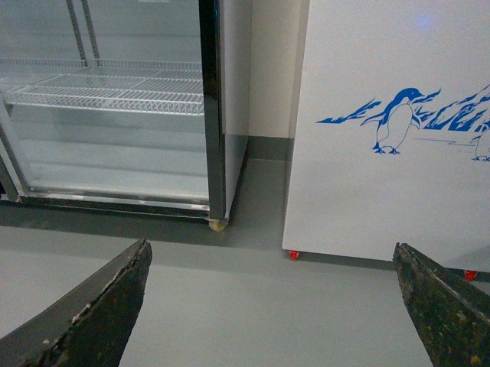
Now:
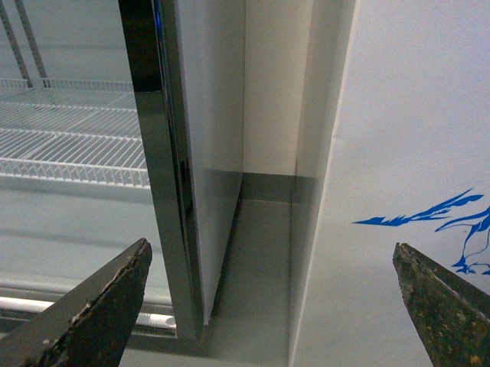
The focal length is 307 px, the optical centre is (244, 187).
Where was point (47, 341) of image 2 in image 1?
on the gripper
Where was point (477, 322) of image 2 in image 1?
on the gripper
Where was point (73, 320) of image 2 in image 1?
on the gripper
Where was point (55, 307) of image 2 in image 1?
on the gripper
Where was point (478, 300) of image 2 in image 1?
on the gripper
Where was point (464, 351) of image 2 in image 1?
on the gripper
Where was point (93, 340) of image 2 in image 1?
on the gripper
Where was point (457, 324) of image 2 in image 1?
on the gripper
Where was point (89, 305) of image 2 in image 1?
on the gripper
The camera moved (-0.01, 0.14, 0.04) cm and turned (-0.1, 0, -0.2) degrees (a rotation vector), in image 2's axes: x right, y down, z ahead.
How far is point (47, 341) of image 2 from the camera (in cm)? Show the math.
In image 1: it moves with the camera, so can't triangulate
Estimated depth ≈ 5.8 cm
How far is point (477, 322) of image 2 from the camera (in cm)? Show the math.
In image 1: it moves with the camera, so can't triangulate
Estimated depth ≈ 6.8 cm
